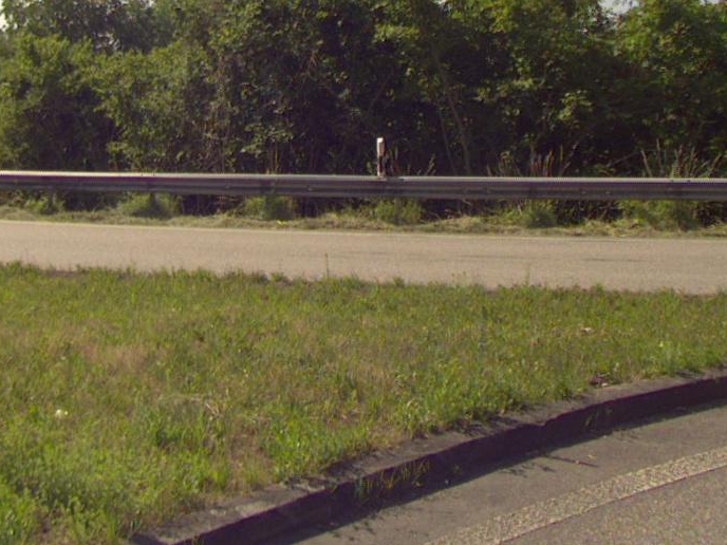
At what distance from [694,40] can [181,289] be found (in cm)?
1759

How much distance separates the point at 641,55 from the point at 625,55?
1.22 m

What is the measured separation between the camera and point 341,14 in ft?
75.1

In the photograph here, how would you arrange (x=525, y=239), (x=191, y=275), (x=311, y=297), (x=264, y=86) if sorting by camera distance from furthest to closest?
(x=264, y=86), (x=525, y=239), (x=191, y=275), (x=311, y=297)

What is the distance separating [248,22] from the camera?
20761mm

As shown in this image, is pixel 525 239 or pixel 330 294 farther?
pixel 525 239

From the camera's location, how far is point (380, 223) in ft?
52.5

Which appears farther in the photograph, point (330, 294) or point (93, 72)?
point (93, 72)

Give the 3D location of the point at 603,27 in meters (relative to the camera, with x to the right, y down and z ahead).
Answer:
(4.83, -4.85, 22.48)

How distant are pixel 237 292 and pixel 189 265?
2989 millimetres

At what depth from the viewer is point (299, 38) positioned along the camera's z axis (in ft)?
83.7

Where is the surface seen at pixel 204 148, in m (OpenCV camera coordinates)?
(-3.72, -2.78, 24.51)

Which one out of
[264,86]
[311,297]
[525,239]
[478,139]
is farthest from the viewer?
[478,139]

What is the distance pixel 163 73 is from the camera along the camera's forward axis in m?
26.2

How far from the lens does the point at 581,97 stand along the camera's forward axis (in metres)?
22.2

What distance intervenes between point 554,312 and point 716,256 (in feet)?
17.8

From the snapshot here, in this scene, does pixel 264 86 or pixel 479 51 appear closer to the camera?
pixel 264 86

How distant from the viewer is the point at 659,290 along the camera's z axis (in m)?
9.29

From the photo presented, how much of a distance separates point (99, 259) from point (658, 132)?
59.4ft

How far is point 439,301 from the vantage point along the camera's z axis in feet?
28.8

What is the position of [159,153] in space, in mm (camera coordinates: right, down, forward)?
(-4760, -2627, 24303)

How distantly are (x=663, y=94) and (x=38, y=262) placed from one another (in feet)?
51.3

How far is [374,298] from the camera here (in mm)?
8776
